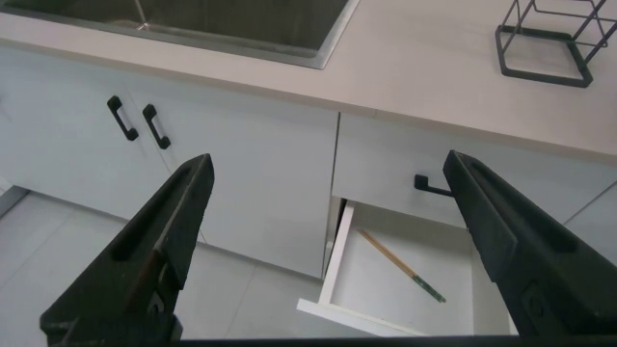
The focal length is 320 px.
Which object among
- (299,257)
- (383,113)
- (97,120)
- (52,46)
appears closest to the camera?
(383,113)

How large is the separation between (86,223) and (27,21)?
78.2cm

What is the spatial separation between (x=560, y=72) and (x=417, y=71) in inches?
9.05

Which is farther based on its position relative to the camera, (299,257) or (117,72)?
(299,257)

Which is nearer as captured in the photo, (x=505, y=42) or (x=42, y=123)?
(x=505, y=42)

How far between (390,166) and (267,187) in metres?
0.263

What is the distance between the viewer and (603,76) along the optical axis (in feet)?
1.577

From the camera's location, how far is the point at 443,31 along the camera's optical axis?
554 millimetres

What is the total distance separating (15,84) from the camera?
62.7 centimetres

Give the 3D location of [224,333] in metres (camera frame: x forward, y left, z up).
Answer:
(0.891, 0.227, -0.444)

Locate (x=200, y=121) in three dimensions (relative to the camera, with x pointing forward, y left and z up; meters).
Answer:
(0.539, 0.178, 0.091)

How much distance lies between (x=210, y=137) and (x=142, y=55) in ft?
0.538

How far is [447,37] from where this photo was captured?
54.0cm

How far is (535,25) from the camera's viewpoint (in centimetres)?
60.9

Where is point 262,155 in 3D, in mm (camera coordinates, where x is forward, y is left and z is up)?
(564, 75, 36)

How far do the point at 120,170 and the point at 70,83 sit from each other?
0.830ft

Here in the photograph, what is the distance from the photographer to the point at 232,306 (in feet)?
3.047

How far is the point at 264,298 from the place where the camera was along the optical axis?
3.091ft

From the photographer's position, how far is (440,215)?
0.541 metres

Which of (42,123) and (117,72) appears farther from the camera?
(42,123)

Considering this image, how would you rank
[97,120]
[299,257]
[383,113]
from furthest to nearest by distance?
[299,257], [97,120], [383,113]

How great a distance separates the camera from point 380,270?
701 millimetres

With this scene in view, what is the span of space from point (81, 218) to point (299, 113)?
1044 millimetres
